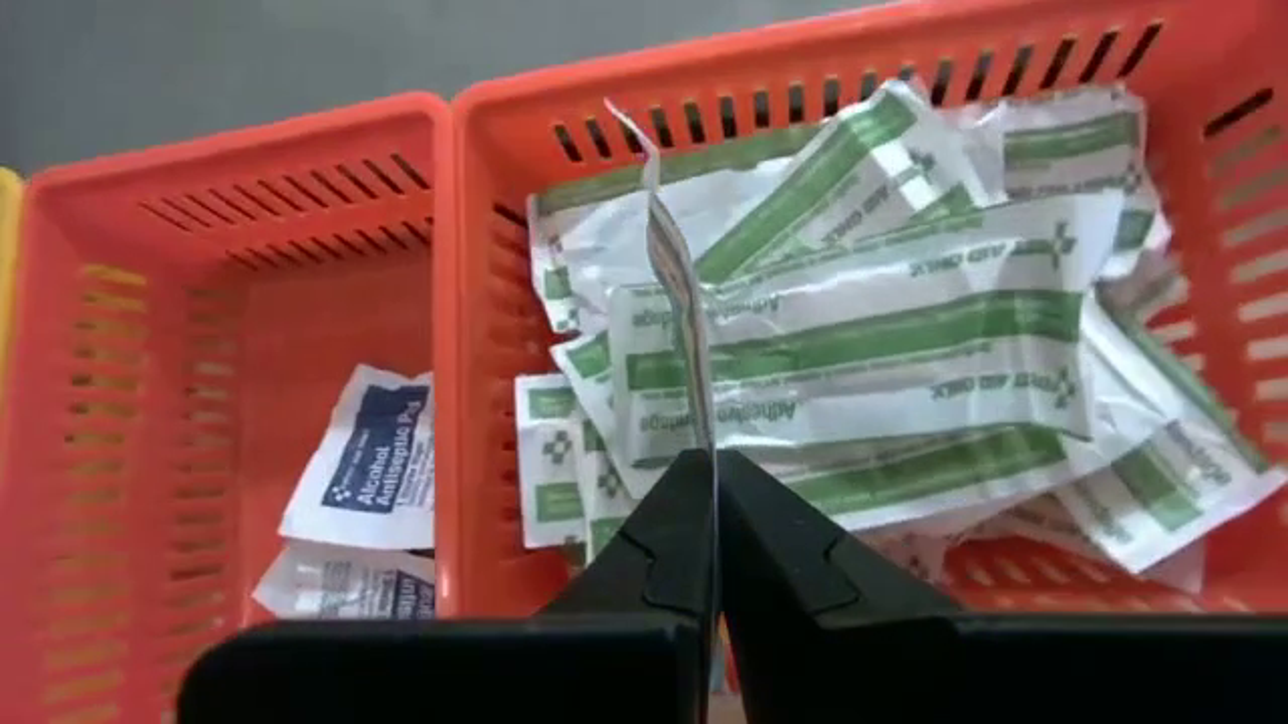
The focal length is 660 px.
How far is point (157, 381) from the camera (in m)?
0.171
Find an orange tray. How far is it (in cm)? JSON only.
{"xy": [713, 89], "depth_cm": 12.3}
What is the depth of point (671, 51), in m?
0.121
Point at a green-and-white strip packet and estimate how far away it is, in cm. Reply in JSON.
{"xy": [1196, 475], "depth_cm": 10.8}
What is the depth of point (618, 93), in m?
0.125
